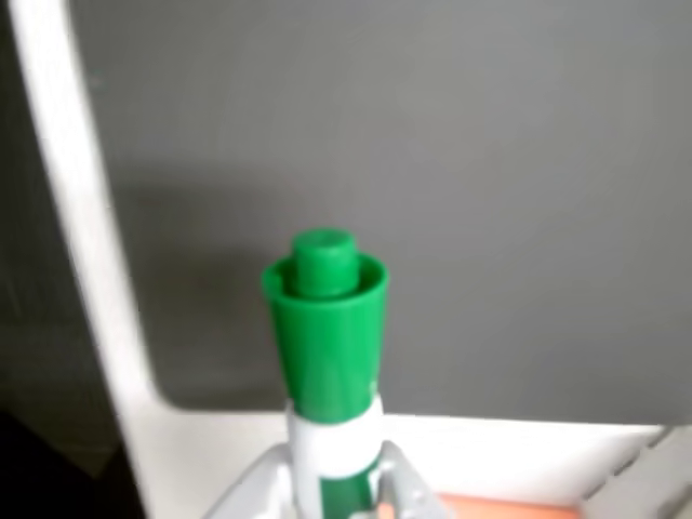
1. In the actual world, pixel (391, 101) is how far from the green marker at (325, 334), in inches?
Close to 2.1 in.
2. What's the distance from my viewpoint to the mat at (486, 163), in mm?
Its depth is about 86 mm.
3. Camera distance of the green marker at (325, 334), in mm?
Around 55 mm.
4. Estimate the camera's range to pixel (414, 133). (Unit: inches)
3.3 in.
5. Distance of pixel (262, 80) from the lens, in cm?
Roughly 8.0 cm from the viewpoint.
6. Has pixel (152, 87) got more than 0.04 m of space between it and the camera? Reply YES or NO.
YES
